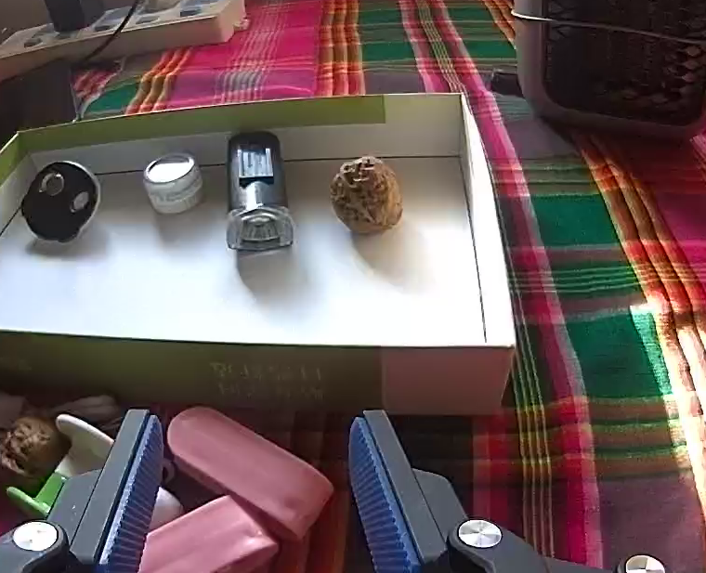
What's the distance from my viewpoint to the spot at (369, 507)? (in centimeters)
10.3 cm
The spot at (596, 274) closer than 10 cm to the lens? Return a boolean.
false
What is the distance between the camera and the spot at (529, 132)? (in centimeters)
29.2 cm
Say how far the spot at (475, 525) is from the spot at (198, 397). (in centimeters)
11.9 cm
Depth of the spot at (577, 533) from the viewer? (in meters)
0.147 m
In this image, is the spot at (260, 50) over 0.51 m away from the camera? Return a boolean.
false
